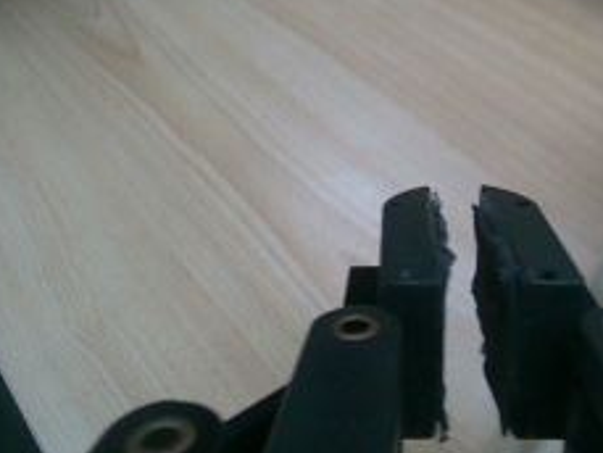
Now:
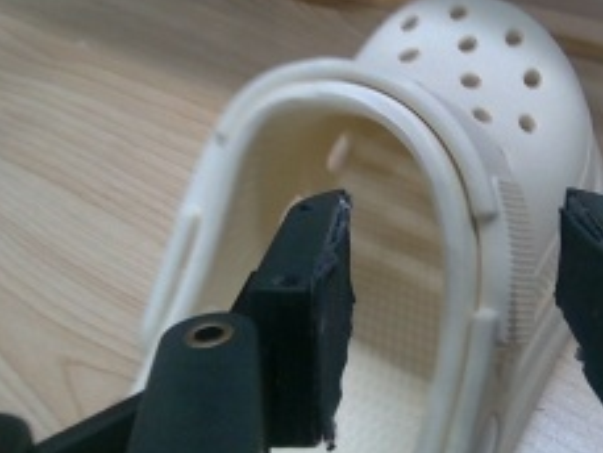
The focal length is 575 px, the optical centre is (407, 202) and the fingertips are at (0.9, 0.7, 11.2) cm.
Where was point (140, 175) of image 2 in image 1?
[414, 53]
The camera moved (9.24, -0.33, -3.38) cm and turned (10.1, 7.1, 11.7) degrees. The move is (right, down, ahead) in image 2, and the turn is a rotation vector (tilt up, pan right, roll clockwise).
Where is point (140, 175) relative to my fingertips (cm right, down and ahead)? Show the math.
Same point in image 1: (414, 53)
Lens distortion: small
Corrected for the turn = (414, 53) rotated by (-10.1, -7.1, -11.7) degrees = (324, 165)
Parallax in x = 324 - 140 = 184 px
Pixels from centre = 324 - 407 = -83 px
Depth = (focal length * move right - pixels from centre * move ahead) / parallax = (575 * 9.24 - (-83) * (-3.38)) / 184 = (5313 - 280.54) / 184 = 5032.46 / 184 = 27.4 cm
Right of the camera = (x - centre x) * depth / focal length = (140 - 407) * 27.4 / 575 = -12.7 cm
Down from the camera = (y - centre y) * depth / focal length = (175 - 202) * 27.4 / 575 = -1.3 cm
From the fingertips = (right, down, depth) - fingertips = (-12.7, -1.3, 27.4) - (0.9, 0.7, 11.2) = (-13.6, -2.0, 16.2) cm
Between the fingers? no
